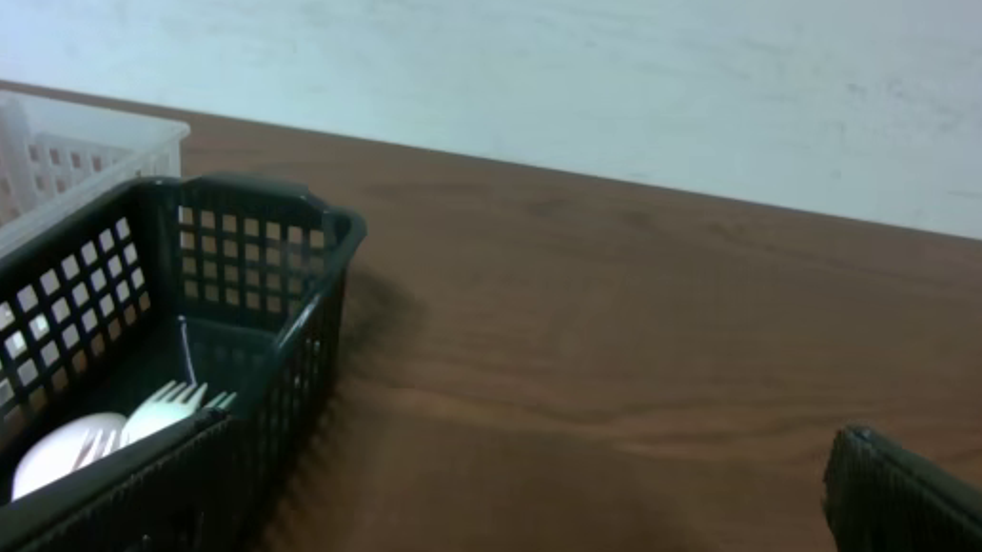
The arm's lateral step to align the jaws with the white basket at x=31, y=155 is 305mm left.
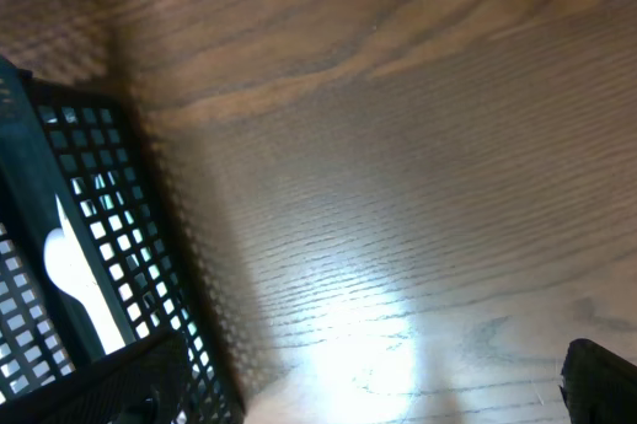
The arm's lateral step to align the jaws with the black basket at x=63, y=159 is 151mm left.
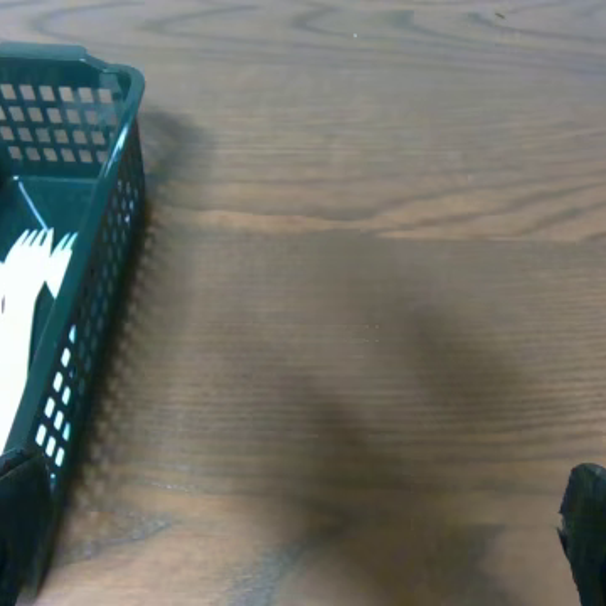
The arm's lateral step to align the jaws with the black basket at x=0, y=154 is 202mm left.
